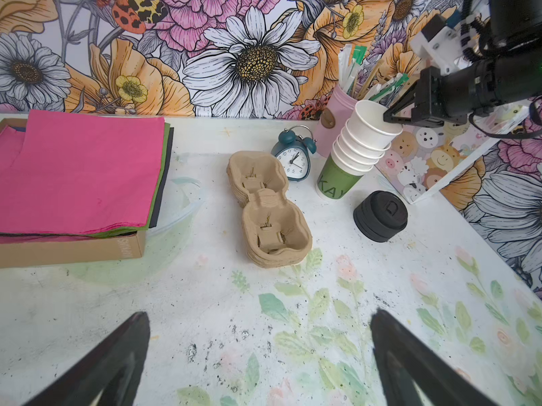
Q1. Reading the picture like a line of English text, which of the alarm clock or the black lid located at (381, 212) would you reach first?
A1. The alarm clock.

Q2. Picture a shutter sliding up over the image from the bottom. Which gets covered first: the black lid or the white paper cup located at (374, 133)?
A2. The black lid.

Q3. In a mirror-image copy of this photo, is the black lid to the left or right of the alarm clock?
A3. Left.

